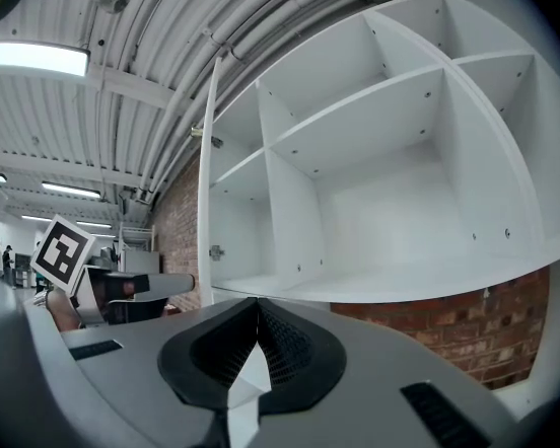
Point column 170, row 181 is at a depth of 1902 mm.
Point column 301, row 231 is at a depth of 359 mm.
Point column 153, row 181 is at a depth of 1698 mm.
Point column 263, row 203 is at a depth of 627 mm.
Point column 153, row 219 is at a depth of 2506 mm.
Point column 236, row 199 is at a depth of 574 mm.
